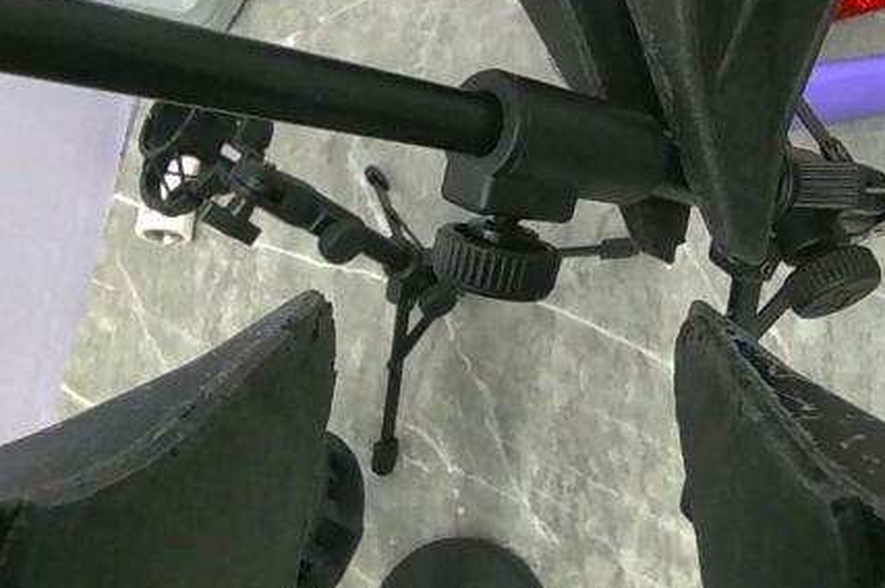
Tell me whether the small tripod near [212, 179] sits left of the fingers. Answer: Yes
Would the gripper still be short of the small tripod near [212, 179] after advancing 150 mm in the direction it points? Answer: Yes
